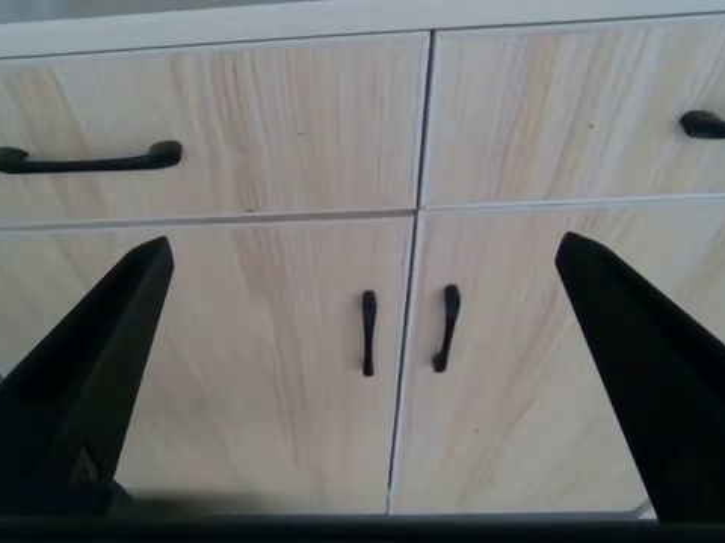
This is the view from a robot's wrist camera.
How far are the spot at x=327, y=300 and the drawer handle at pixel x=85, y=165 from each other? Roughly is fine.
=> around 0.24 m
Camera-to-drawer handle at pixel x=85, y=165 range? Roughly is fine.
=> around 0.31 m
Which one is more distant from the lens: the spot at x=327, y=300 or the spot at x=86, y=104?
=> the spot at x=327, y=300
